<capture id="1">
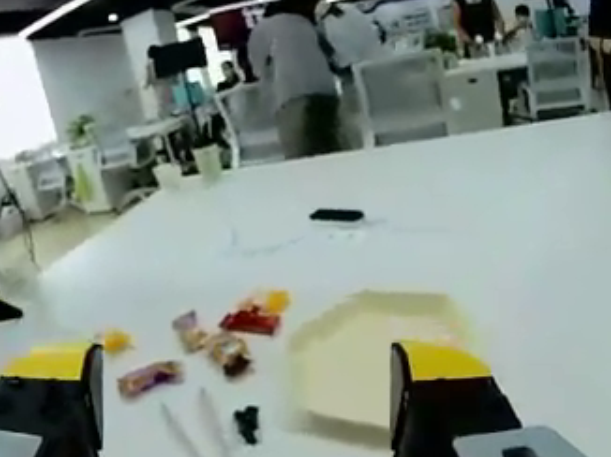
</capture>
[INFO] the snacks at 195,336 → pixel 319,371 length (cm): 18
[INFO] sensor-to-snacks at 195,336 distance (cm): 50
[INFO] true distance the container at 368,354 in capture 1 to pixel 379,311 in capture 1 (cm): 7
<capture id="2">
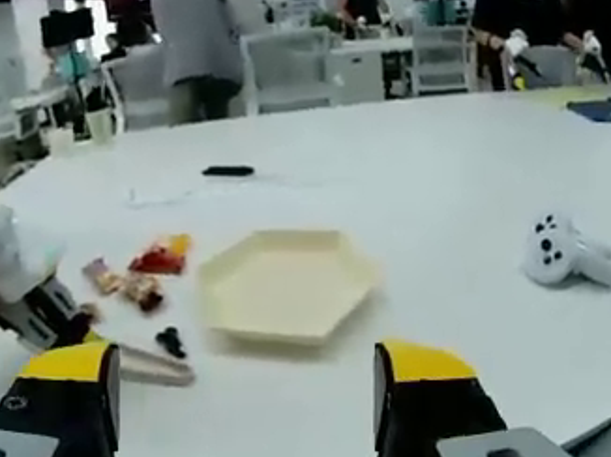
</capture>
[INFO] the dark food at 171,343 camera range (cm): 40
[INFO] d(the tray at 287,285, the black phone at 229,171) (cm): 40
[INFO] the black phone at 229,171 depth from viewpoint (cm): 81
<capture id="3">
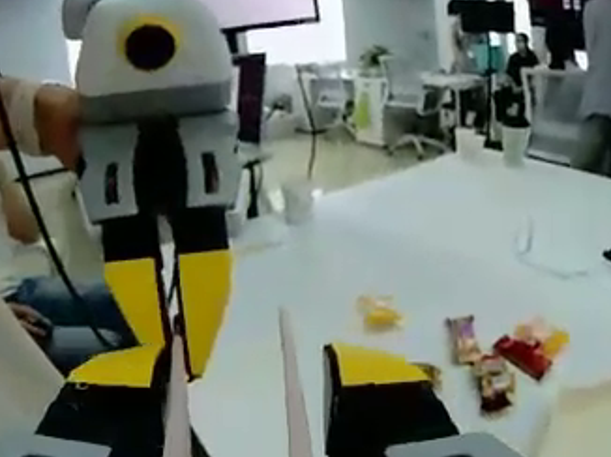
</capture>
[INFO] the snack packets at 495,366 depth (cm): 40
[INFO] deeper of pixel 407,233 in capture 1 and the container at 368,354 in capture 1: pixel 407,233 in capture 1
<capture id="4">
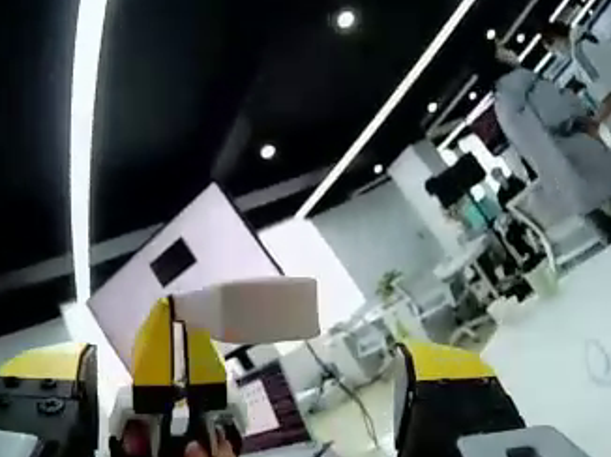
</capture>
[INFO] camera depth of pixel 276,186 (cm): 496
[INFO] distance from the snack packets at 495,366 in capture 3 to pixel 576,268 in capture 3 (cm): 31
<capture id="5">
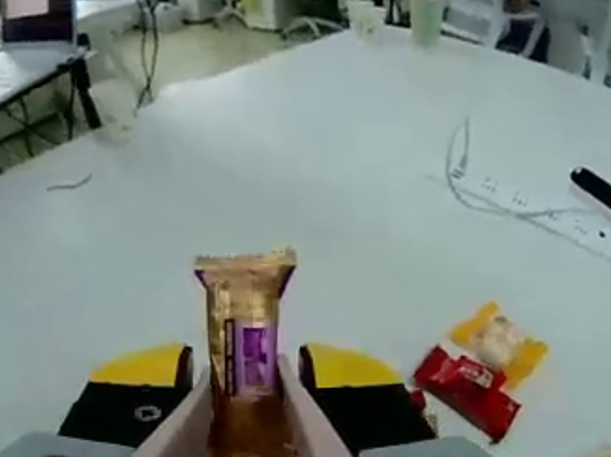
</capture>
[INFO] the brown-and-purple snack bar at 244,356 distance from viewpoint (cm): 12
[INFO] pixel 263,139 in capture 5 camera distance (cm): 52
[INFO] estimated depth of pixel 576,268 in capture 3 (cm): 57
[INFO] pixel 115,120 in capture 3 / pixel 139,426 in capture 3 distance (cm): 16
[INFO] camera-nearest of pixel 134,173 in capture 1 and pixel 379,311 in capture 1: pixel 379,311 in capture 1
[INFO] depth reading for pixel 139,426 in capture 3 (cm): 7
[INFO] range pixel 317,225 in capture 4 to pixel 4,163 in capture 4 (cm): 444
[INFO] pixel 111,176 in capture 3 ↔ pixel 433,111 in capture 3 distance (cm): 392
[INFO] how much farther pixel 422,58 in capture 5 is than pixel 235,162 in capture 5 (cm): 28
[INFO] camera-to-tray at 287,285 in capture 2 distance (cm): 48
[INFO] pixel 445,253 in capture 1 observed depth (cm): 59
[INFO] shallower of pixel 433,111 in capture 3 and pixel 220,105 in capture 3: pixel 220,105 in capture 3
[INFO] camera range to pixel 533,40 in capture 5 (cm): 168
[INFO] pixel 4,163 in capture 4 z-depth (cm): 217
